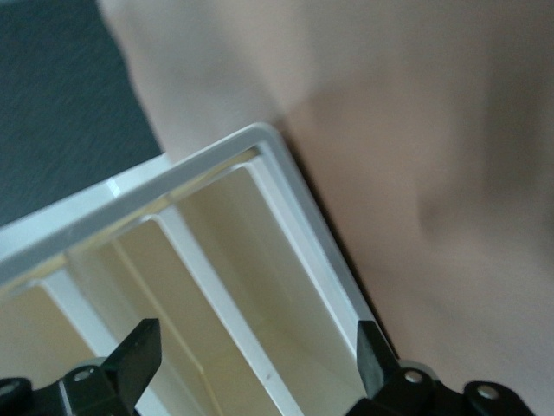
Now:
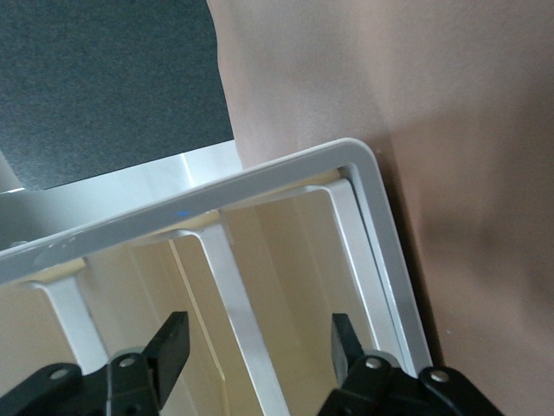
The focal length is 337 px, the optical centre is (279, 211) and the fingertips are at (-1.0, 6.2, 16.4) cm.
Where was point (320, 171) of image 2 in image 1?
[236, 153]
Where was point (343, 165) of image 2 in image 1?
[253, 145]
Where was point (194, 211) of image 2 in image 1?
[145, 199]
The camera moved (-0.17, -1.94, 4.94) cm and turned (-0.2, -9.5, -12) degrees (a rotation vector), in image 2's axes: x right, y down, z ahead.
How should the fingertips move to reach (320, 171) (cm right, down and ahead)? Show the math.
Same point in image 1: (236, 153)
Lens distortion: small
With the camera's turn undone = (236, 153) rotated by (0.2, 9.5, 12) degrees = (305, 150)
Parallax in y = 150 - 171 = -21 px
Pixels from centre = 150 - 211 = -61 px
Depth = (focal length * move down - pixels from centre * move ahead) / parallax = (337 * (-1.94) - (-61) * 4.94) / (-21) = (-653.78 - (-301.34)) / (-21) = -352.44 / (-21) = 16.8 cm
Right of the camera = (x - centre x) * depth / focal length = (320 - 279) * 16.8 / 337 = 2.0 cm
Down from the camera = (y - centre y) * depth / focal length = (171 - 211) * 16.8 / 337 = -2.0 cm
Offset = (right, down, depth) - fingertips = (2.0, -2.0, 16.8) - (-1.0, 6.2, 16.4) = (3.0, -8.2, 0.4) cm
Would the fingertips close on that exact spot? no
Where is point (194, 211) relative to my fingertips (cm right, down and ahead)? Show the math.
Same point in image 1: (145, 199)
Lens distortion: small
With the camera's turn undone = (145, 199) rotated by (0.2, 9.5, 12) degrees = (211, 178)
Parallax in y = 178 - 211 = -33 px
Pixels from centre = 178 - 211 = -33 px
Depth = (focal length * move down - pixels from centre * move ahead) / parallax = (337 * (-1.94) - (-33) * 4.94) / (-33) = (-653.78 - (-163.02)) / (-33) = -490.76 / (-33) = 14.9 cm
Right of the camera = (x - centre x) * depth / focal length = (194 - 279) * 14.9 / 337 = -3.8 cm
Down from the camera = (y - centre y) * depth / focal length = (211 - 211) * 14.9 / 337 = 0.0 cm
Offset = (right, down, depth) - fingertips = (-3.8, 0.0, 14.9) - (-1.0, 6.2, 16.4) = (-2.8, -6.2, -1.5) cm
Would the fingertips close on that exact spot? no
